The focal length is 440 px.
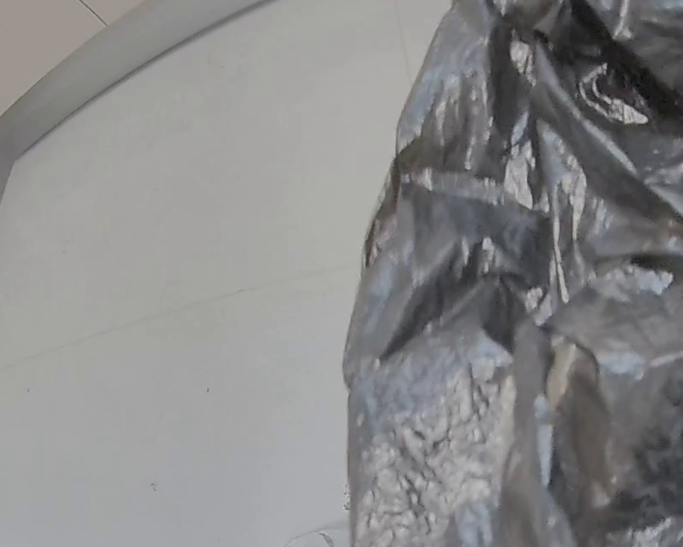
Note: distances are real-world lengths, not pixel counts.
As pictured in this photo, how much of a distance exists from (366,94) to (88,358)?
1.347 feet

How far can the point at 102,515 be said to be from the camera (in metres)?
0.359

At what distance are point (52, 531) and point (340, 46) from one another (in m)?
0.637

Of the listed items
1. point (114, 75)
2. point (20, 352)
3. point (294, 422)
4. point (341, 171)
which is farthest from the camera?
point (114, 75)

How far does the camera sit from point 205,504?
1.053 feet

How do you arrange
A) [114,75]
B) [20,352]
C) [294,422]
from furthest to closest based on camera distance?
[114,75] > [20,352] > [294,422]

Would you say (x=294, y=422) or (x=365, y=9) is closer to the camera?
(x=294, y=422)

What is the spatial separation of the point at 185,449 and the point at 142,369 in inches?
4.13

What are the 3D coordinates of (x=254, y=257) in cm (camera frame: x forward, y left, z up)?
(41.2, 8.0, 1.6)

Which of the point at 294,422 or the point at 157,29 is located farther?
the point at 157,29

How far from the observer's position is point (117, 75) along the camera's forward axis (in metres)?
0.698

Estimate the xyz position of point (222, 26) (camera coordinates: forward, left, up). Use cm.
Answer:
(63.8, 17.3, 37.5)

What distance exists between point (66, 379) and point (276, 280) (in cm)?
29.7

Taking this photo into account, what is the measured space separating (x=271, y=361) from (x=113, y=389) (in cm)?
19.7

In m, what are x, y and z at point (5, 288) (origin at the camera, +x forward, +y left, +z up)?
(0.617, 0.537, 0.009)

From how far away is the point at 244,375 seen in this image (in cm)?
36.1

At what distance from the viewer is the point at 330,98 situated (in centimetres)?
47.1

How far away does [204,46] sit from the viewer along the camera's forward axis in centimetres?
63.1

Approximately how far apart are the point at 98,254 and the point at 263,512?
15.51 inches

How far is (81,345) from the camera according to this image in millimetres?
471

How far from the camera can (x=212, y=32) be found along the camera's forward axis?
25.29 inches

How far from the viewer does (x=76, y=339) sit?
479mm

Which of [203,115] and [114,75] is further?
[114,75]
